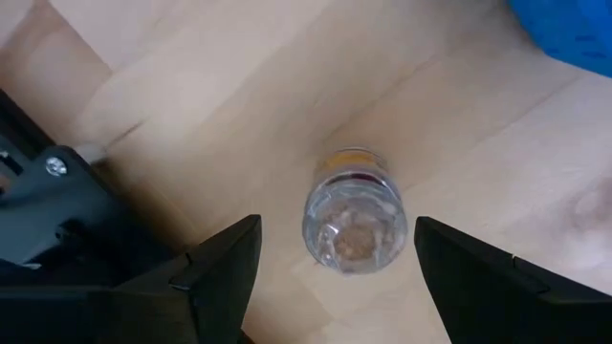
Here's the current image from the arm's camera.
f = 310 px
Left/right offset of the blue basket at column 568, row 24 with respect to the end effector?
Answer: right 6.8 centimetres
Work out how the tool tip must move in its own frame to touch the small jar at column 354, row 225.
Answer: right 0.6 centimetres / up 0.3 centimetres / back 0.2 centimetres
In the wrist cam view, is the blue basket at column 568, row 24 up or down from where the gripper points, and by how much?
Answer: up 6.6 centimetres
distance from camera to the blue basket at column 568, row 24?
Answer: 9.2 centimetres
